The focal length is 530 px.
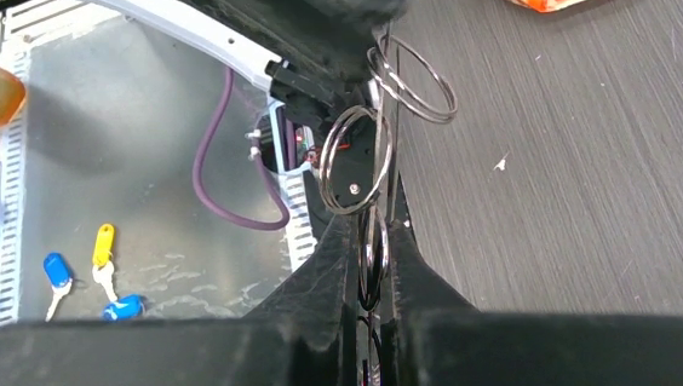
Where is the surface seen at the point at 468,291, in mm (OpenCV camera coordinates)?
(117, 90, 479)

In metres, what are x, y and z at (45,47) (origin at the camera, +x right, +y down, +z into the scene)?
(-0.410, -0.203, 0.748)

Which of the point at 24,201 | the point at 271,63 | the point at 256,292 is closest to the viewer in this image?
the point at 271,63

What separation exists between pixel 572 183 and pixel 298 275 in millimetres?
436

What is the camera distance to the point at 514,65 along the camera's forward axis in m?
0.523

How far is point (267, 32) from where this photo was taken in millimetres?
108

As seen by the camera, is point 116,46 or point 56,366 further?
point 116,46

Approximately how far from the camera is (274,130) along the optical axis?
59.1cm

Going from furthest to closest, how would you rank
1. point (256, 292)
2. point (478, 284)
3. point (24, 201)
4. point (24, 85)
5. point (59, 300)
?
point (24, 85) → point (24, 201) → point (59, 300) → point (256, 292) → point (478, 284)

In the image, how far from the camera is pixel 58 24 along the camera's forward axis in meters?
0.753

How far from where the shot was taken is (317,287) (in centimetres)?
9.3

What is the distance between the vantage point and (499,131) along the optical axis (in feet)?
1.673

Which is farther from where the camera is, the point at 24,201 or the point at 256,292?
the point at 24,201

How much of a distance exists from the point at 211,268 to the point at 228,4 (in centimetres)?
48.8

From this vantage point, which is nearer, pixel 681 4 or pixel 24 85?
pixel 681 4

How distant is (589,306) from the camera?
17.42 inches

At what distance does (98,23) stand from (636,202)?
70.1 cm

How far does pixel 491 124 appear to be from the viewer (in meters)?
0.515

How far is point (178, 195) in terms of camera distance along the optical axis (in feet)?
1.994

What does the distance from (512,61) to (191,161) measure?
1.227ft

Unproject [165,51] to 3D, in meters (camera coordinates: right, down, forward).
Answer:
(-0.222, -0.181, 0.676)

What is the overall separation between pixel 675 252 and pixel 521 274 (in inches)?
5.19

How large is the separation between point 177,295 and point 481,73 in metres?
0.396
